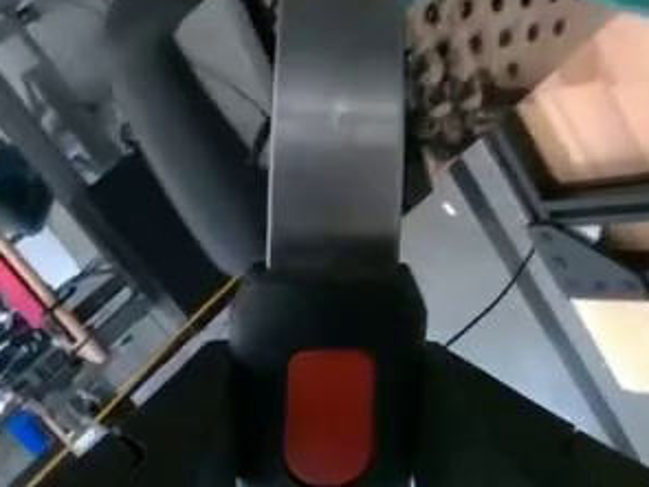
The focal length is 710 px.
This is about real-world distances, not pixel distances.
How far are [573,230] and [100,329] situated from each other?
2.282 meters

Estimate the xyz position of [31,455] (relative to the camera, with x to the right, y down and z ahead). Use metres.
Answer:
(-1.179, 0.851, 2.750)

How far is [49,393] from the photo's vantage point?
108.91 inches

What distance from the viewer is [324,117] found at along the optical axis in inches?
3.91

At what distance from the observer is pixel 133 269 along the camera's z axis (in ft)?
7.435

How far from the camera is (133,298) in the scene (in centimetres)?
249.9

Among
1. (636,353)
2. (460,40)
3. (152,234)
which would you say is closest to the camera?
(460,40)

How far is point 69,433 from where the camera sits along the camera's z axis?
2.631 m

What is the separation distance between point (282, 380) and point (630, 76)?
0.333 metres

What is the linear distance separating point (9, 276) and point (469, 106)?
209.6 cm

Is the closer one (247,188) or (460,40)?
(247,188)

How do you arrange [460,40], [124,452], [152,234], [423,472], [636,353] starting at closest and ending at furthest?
[124,452] < [423,472] < [460,40] < [636,353] < [152,234]

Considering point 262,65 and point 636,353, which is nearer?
point 262,65

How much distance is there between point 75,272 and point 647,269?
2453 millimetres

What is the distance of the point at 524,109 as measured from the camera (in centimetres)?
42.7

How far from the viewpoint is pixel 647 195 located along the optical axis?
391 millimetres

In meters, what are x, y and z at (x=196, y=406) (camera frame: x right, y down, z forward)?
(-0.015, 0.019, 0.080)

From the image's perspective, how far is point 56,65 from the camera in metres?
2.532

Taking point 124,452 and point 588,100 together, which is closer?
point 124,452

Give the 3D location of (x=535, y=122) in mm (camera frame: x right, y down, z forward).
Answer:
(121, -70, 428)

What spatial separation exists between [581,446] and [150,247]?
2269mm

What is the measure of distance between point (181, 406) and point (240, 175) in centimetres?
13.8

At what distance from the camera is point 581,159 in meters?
0.424
